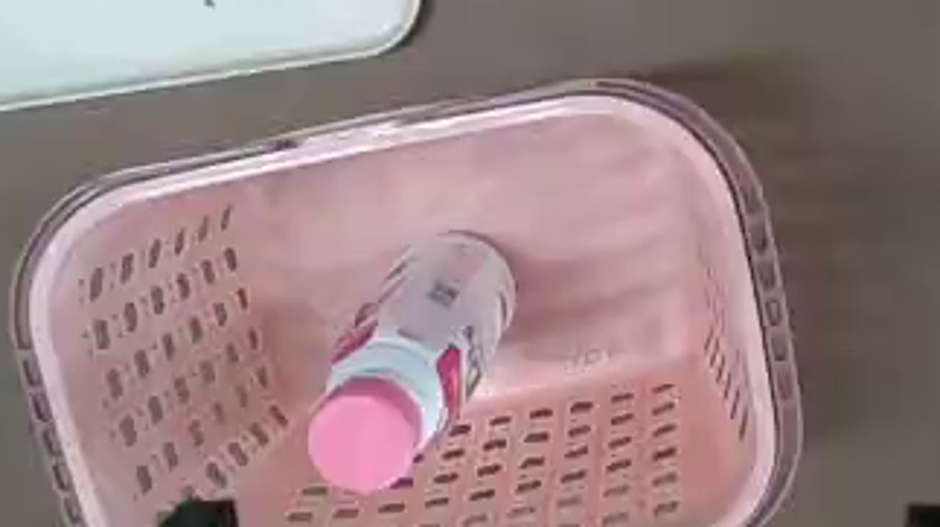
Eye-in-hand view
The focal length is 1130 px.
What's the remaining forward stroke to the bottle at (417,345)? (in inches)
~11.3 inches

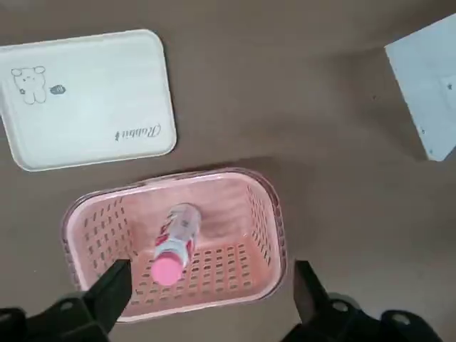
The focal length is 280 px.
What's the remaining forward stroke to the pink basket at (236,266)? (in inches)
~11.9 inches

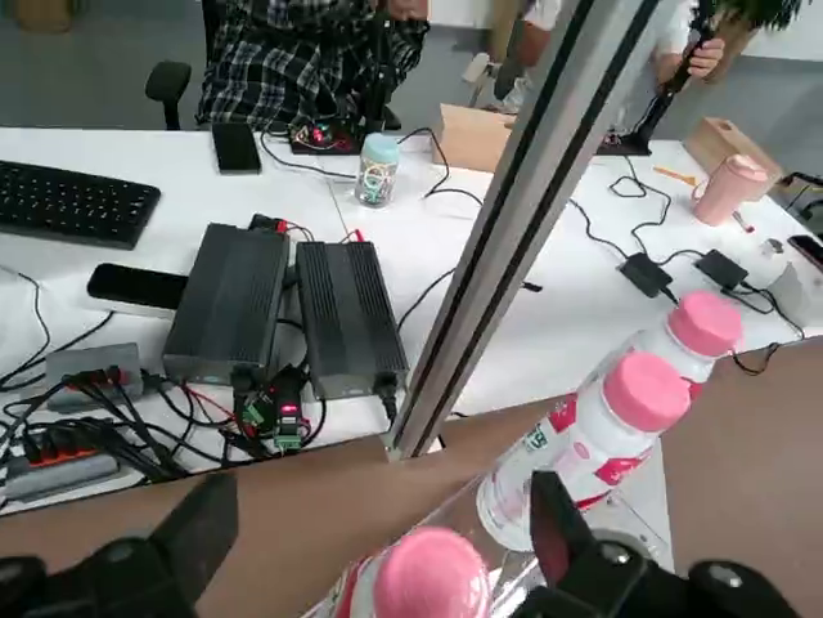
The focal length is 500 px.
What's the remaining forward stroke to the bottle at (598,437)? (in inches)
~4.4 inches

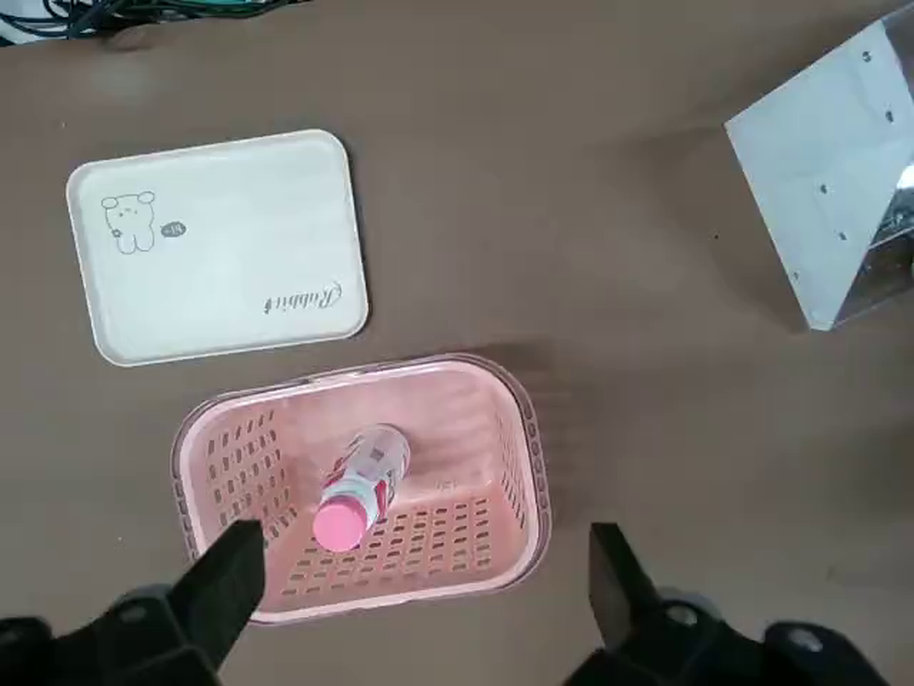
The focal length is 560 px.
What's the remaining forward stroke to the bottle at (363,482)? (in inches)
~11.2 inches

